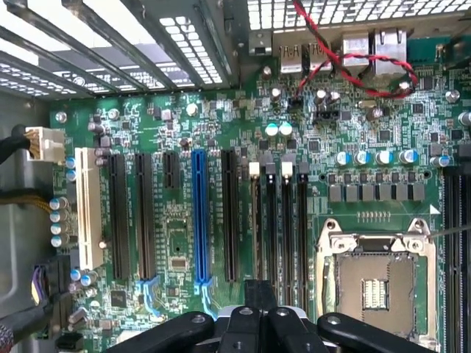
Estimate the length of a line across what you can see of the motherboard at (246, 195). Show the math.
True size: about 27.4 cm
Endpoints: (55, 196), (445, 194)
Size in the image = sqrt((445 - 55)^2 + (196 - 194)^2) = 390 px
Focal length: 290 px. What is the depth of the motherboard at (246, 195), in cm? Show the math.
Distance from the camera = focal length * true size / size in the image = 290 * 27.4 / 390 = 20.4 cm
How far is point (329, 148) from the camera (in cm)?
19.4
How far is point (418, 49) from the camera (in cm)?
17.7
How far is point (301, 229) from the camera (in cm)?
19.6
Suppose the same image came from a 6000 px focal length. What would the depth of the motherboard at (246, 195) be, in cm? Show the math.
Distance from the camera = focal length * true size / size in the image = 6000 * 27.4 / 390 = 421.5 cm
